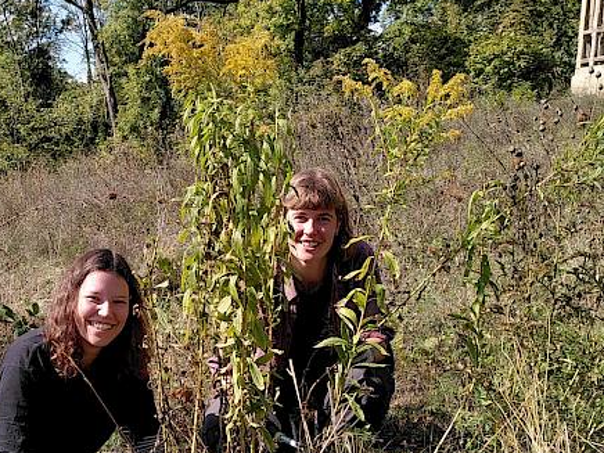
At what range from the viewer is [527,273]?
235 centimetres

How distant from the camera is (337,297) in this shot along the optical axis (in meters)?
2.23

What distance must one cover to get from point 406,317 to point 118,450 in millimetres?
1481

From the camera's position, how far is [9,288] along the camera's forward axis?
411cm

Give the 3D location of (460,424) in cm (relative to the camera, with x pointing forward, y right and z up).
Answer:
(251, 50, -64)

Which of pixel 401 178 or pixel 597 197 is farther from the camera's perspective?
pixel 597 197

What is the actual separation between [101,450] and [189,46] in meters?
7.30

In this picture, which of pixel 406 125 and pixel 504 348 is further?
pixel 406 125

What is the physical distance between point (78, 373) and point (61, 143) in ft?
53.3

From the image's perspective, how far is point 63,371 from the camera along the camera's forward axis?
1.92 m

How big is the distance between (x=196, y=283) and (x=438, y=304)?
243 centimetres

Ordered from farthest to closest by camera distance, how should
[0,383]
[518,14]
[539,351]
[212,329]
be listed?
1. [518,14]
2. [539,351]
3. [0,383]
4. [212,329]

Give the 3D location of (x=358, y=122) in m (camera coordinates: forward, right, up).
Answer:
(6.49, 0.46, 0.87)

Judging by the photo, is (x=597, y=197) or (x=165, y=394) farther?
(x=597, y=197)

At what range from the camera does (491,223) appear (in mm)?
1741

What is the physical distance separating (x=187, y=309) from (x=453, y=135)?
510 cm

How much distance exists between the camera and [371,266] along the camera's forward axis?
176 cm

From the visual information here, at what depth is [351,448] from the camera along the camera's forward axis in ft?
5.97

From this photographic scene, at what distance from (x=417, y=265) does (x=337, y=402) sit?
6.86 feet

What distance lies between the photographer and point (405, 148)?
2998mm

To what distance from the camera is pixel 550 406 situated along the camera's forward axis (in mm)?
2315

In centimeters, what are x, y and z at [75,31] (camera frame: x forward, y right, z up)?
(2030, -624, 540)

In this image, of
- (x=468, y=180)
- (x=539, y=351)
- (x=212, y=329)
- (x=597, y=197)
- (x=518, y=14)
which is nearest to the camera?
(x=212, y=329)
